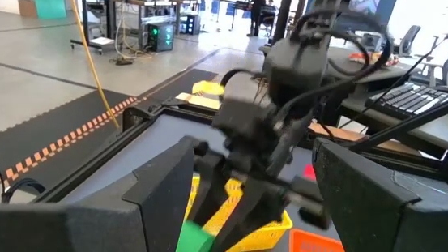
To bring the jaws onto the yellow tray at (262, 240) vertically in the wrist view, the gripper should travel 24.1 cm down.
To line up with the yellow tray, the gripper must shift right.
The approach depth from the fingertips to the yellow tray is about 18.3 cm.
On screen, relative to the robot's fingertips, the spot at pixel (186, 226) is lower.
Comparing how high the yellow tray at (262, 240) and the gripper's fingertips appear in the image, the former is lower.
